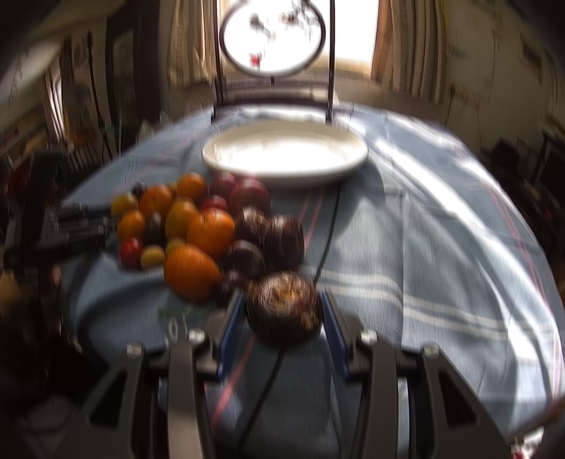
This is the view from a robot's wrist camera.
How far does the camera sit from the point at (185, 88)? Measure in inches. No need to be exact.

45 inches

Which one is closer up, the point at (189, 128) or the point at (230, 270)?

the point at (230, 270)

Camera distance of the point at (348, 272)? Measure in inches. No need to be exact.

7 inches

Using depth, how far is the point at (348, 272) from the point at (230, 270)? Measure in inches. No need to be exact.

4 inches

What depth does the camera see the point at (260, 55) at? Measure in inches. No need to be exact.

18 inches

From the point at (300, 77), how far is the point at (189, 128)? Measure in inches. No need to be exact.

36 inches

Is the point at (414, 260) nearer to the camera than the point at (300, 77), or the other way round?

the point at (414, 260)

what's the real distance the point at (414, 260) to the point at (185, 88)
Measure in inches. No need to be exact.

67 inches

